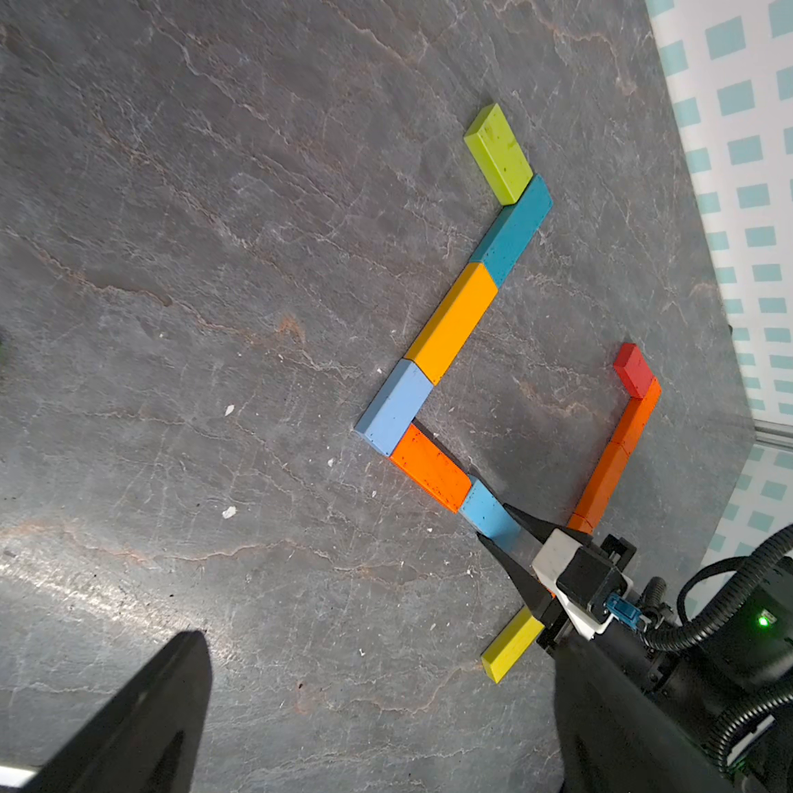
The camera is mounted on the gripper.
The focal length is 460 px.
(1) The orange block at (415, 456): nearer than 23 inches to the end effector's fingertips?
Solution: yep
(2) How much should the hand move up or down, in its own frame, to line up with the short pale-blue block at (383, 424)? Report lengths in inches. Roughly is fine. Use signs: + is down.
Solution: 3
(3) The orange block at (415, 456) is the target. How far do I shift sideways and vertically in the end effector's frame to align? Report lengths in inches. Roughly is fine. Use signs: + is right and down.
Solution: 1, 4
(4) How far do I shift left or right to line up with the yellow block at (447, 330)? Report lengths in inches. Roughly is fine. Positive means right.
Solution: 2
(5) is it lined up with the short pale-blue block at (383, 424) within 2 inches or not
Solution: nope
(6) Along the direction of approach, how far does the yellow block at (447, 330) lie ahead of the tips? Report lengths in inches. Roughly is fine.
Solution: 10
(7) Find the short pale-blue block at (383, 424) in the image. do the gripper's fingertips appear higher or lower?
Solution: lower
